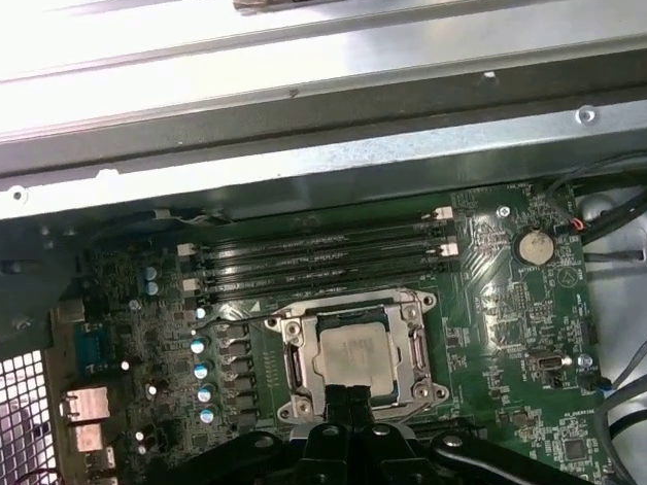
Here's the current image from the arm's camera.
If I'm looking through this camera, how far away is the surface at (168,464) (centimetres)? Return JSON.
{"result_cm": 24.2}
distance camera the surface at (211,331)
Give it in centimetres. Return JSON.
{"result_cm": 24.5}
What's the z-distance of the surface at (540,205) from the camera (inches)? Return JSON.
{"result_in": 9.6}
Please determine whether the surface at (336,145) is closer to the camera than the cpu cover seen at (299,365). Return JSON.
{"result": true}
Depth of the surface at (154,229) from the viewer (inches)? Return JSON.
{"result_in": 9.4}
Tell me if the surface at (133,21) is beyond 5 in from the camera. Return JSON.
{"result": true}
